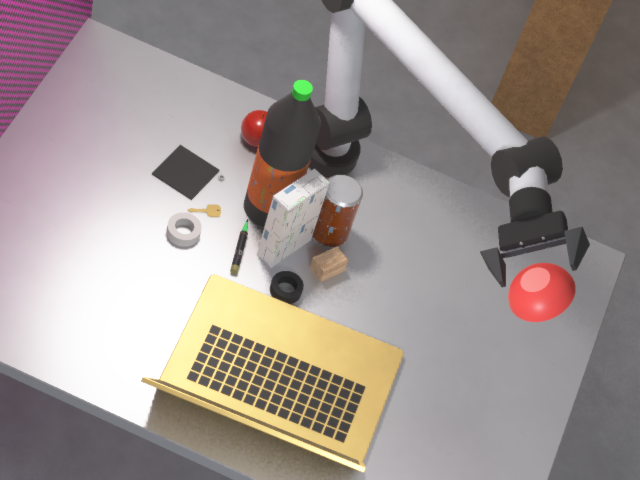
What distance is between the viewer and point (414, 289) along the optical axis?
8.711ft

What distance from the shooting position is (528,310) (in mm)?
2286

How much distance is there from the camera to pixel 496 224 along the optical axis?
2.774m

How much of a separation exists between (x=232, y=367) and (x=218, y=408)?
0.830 feet

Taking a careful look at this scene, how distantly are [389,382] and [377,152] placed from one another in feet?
1.589

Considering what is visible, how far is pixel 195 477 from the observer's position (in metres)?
3.189

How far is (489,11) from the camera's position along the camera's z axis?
13.651ft

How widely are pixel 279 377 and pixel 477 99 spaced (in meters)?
0.534

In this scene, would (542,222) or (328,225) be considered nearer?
(542,222)

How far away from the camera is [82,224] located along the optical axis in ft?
8.529

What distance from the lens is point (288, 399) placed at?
8.087 feet

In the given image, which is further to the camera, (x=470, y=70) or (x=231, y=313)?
(x=470, y=70)

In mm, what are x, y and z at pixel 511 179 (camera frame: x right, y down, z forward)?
(295, -93, 2435)

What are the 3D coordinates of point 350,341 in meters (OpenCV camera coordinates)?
(0.049, 0.164, 2.553)

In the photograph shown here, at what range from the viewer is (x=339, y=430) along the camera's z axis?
2451 mm

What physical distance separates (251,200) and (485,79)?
1508 mm

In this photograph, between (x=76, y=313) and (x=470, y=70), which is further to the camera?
(x=470, y=70)
